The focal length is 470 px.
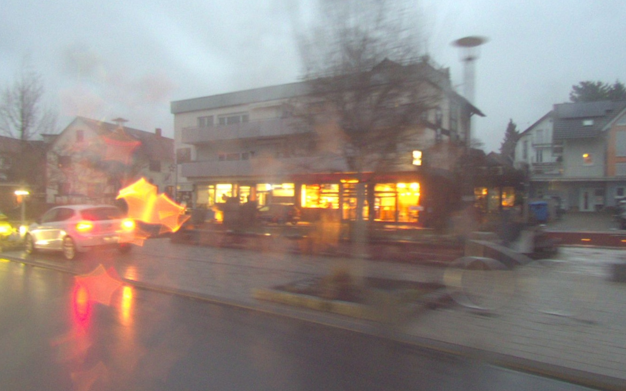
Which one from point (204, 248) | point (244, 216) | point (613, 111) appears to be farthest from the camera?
point (613, 111)

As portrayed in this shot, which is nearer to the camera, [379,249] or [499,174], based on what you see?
[379,249]

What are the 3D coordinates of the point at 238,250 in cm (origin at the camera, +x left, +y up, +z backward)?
(222, -160, -1387)

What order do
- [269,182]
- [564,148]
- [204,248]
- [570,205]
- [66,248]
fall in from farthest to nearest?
[564,148] > [570,205] > [269,182] > [204,248] > [66,248]

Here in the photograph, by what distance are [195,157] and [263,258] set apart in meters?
30.1

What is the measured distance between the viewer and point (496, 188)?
13621 millimetres

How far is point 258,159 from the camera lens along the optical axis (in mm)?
36726

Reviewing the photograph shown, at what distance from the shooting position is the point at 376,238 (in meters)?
11.5

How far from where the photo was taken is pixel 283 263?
1077 centimetres

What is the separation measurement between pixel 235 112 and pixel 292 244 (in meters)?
27.2

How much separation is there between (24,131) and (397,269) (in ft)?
44.9

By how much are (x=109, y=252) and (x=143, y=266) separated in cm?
248

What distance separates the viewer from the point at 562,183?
139 feet

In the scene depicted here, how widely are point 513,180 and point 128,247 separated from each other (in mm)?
11135

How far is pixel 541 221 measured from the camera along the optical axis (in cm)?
2965

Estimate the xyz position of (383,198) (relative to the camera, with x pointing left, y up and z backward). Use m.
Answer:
(-2.29, -0.08, -15.21)

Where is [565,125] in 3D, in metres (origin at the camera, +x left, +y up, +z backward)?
(-22.76, 6.18, -42.45)

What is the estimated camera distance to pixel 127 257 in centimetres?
1265

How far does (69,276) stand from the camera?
12.1 m

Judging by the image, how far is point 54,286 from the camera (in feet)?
41.4

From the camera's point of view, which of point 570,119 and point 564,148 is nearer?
point 570,119

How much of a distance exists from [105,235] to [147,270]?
8.85 feet

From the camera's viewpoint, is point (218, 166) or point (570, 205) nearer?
point (218, 166)
